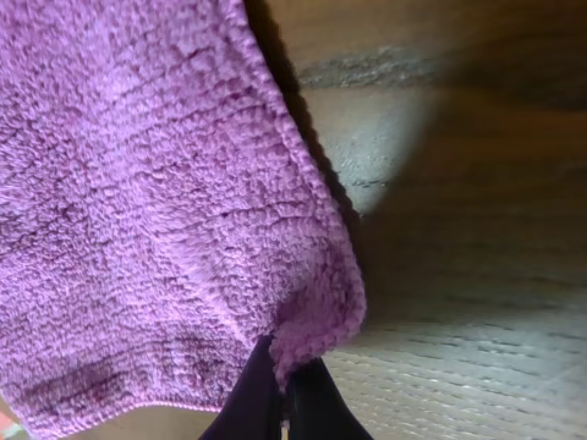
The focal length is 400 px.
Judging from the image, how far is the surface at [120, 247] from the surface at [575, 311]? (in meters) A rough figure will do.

Around 0.10 m.

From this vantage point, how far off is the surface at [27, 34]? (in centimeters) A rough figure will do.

About 8 cm from the camera.

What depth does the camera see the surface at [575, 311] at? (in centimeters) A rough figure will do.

It's roughly 6 cm from the lens.

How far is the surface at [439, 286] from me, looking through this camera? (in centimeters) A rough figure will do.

7 cm or so.

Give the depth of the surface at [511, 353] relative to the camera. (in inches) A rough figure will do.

About 3 in from the camera.

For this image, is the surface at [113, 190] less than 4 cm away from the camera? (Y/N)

N.

